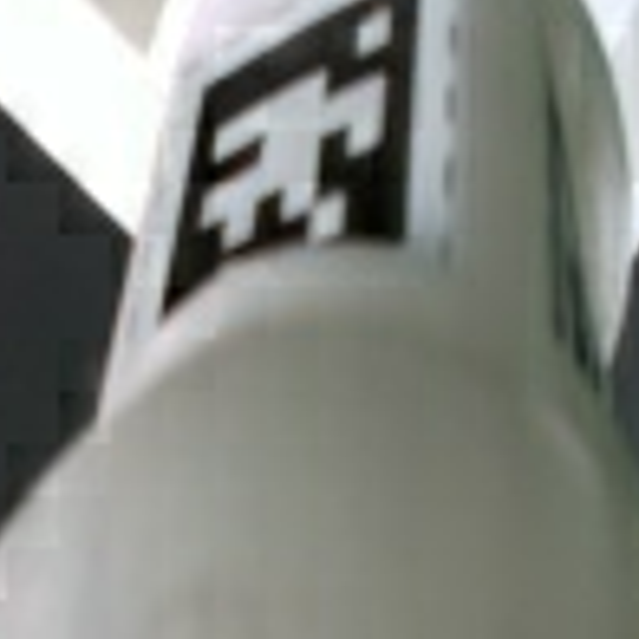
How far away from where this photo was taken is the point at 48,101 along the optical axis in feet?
0.631

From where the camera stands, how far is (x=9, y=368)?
247mm

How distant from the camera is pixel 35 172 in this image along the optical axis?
23.1 cm

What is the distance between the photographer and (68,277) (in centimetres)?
23.9

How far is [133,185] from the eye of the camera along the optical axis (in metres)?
0.196

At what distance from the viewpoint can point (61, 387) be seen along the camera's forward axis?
0.814 ft
